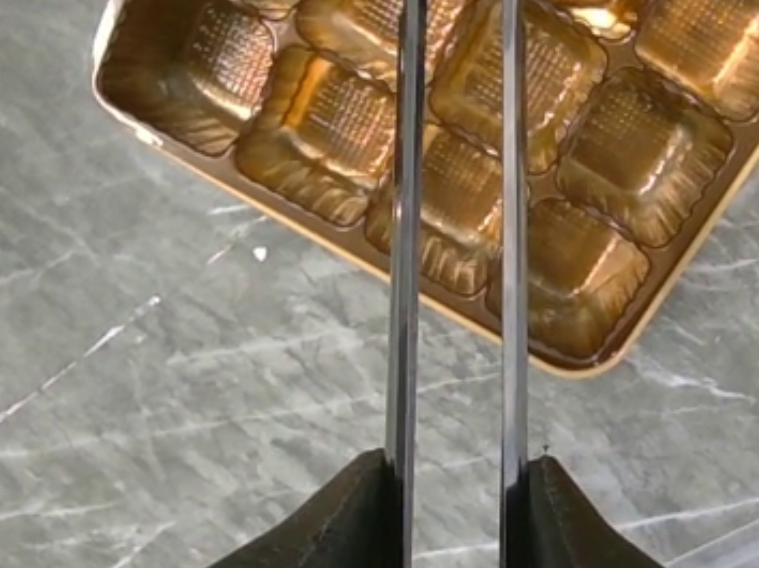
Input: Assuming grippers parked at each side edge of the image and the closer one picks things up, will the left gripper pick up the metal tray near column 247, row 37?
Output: yes
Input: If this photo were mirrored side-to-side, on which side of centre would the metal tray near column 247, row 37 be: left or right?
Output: right
